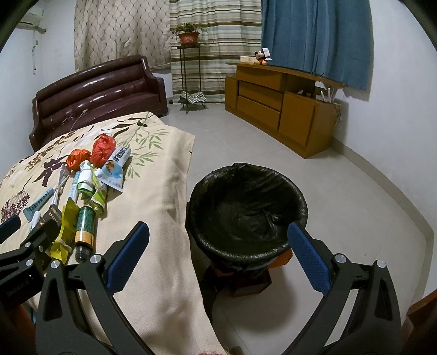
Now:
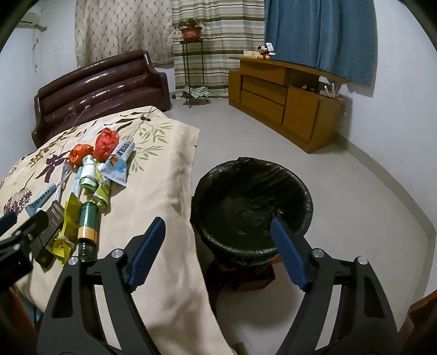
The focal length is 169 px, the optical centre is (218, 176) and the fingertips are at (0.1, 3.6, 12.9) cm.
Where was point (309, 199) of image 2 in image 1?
[304, 204]
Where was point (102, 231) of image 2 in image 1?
[98, 235]
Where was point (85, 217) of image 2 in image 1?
[82, 221]
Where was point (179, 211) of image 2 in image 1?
[174, 217]
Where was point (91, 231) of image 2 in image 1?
[88, 235]
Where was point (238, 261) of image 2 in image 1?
[233, 266]
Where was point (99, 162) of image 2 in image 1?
[95, 168]
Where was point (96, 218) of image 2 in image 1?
[93, 222]
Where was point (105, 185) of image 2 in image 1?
[102, 190]
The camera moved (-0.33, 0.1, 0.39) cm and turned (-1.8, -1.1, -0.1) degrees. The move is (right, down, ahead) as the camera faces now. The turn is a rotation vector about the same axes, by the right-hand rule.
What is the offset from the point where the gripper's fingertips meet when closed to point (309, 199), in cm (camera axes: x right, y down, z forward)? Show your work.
Match in image 1: (304, 204)
Lens distortion: too large to triangulate
Estimated depth ≈ 30.7 cm
Right of the camera ≈ 18.6 cm
Down from the camera ≈ 4.7 cm
From the fingertips = (right, down, depth) - fingertips = (18.6, 4.7, 30.7) - (0.1, 3.6, 12.9) = (18.5, 1.1, 17.8) cm
Between the fingers? no
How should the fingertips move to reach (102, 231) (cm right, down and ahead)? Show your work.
Match in image 1: (98, 235)
Lens distortion: too large to triangulate
Estimated depth ≈ 15.3 cm
Right of the camera ≈ -13.5 cm
Down from the camera ≈ 6.4 cm
From the fingertips = (right, down, depth) - fingertips = (-13.5, 6.4, 15.3) - (0.1, 3.6, 12.9) = (-13.6, 2.8, 2.4) cm
Between the fingers? no
